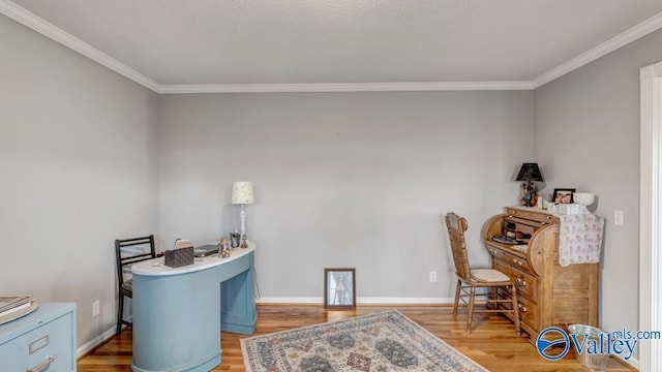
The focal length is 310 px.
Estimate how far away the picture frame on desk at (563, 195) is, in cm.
285.1
